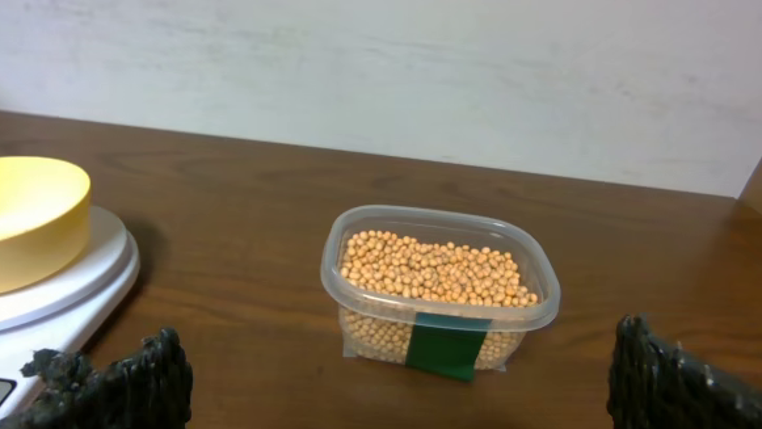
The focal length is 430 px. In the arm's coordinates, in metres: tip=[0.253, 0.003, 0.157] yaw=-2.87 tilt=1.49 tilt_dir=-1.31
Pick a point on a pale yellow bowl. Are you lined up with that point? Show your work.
Pale yellow bowl: at (32, 189)
Where the gripper would land if lowered straight down: below the picture
Error right in the picture ≈ -0.263 m
Error up in the picture ≈ 0.220 m
Picture right, in the arm's axes = (cos(yaw), sin(yaw)) = (cos(-2.87), sin(-2.87)) = (-0.963, -0.268)
Picture up, in the arm's axes = (-sin(yaw), cos(yaw)) = (0.268, -0.963)
Move = error right · picture right + error up · picture up = -0.263 · (-0.963, -0.268) + 0.220 · (0.268, -0.963) = (0.312, -0.141) m
Goal = tip + move = (0.253, 0.003) + (0.312, -0.141) = (0.565, -0.138) m
Length of the move = √(0.312² + (-0.141)²) = 0.342 m
Lined up (within 0.02 m)? 0.342 ≥ 0.02, so no
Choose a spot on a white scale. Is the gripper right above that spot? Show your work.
White scale: at (46, 315)
Where the gripper would land if lowered straight down: below the picture
Error right in the picture ≈ -0.204 m
Error up in the picture ≈ 0.134 m
Picture right, in the arm's axes = (cos(yaw), sin(yaw)) = (cos(-2.87), sin(-2.87)) = (-0.963, -0.268)
Picture up, in the arm's axes = (-sin(yaw), cos(yaw)) = (0.268, -0.963)
Move = error right · picture right + error up · picture up = -0.204 · (-0.963, -0.268) + 0.134 · (0.268, -0.963) = (0.232, -0.074) m
Goal = tip + move = (0.253, 0.003) + (0.232, -0.074) = (0.485, -0.071) m
Length of the move = √(0.232² + (-0.074)²) = 0.244 m
Lined up (within 0.02 m)? 0.244 ≥ 0.02, so no
